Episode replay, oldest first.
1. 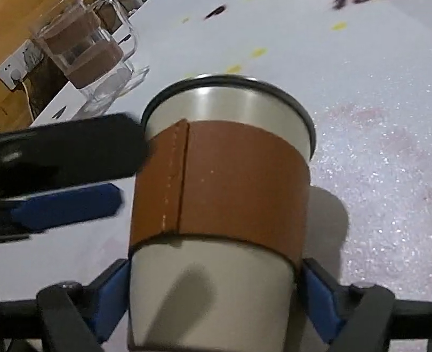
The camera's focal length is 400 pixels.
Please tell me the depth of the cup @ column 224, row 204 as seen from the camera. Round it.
Around 11cm
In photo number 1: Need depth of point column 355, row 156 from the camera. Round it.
Around 20cm
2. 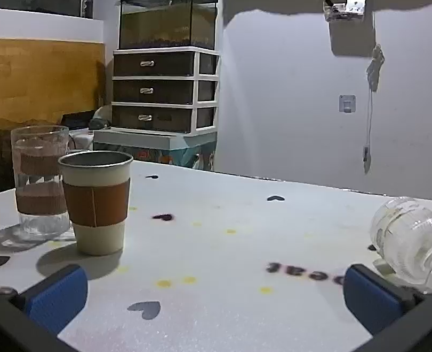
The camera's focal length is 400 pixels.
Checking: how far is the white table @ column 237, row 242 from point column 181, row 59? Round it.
Around 89cm
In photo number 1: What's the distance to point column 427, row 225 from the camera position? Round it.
Around 15cm
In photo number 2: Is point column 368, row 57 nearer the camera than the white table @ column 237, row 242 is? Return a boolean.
False
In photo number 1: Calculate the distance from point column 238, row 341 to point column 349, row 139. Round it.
Around 14cm
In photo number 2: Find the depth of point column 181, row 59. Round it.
Around 123cm
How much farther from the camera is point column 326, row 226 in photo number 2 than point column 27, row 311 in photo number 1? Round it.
44cm
